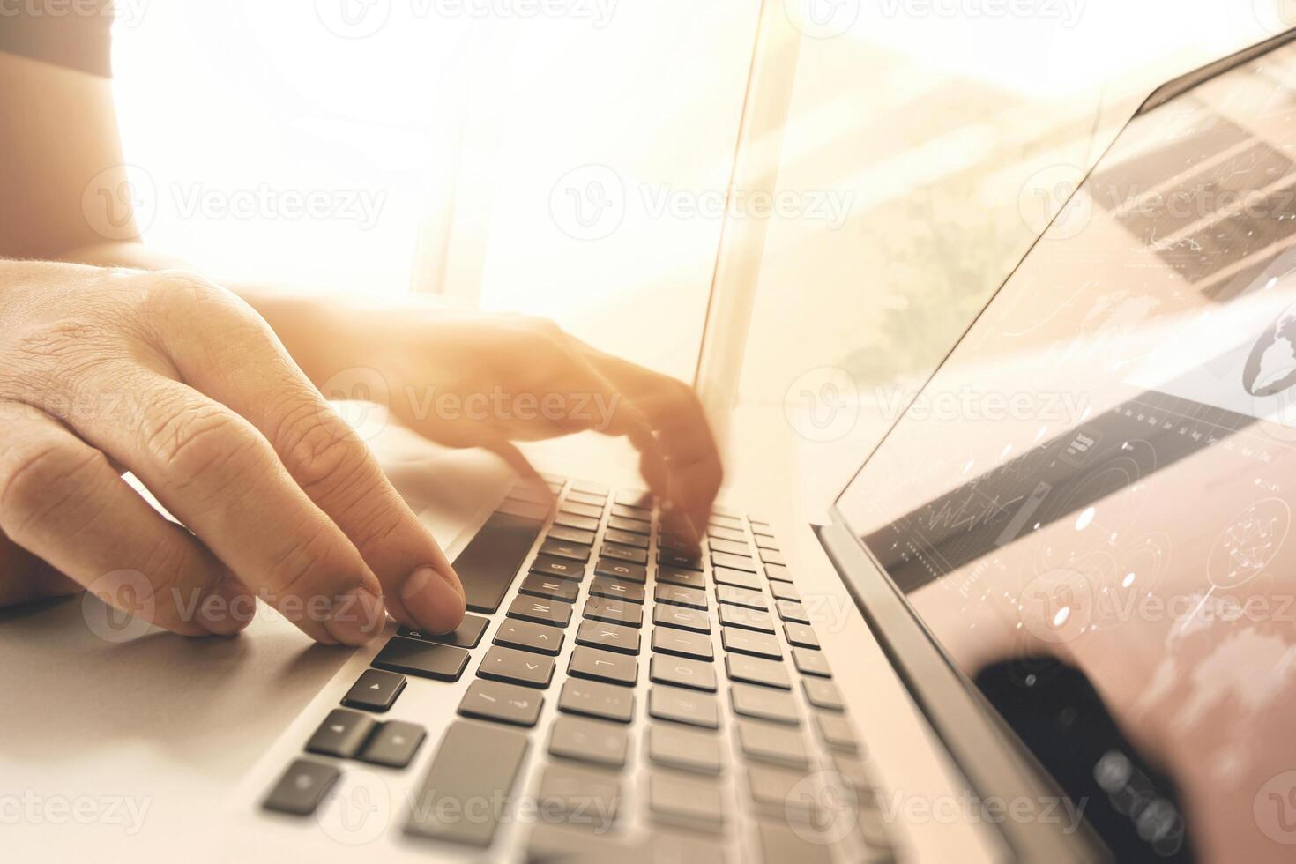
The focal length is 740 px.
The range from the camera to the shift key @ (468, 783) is 13.4 cm.
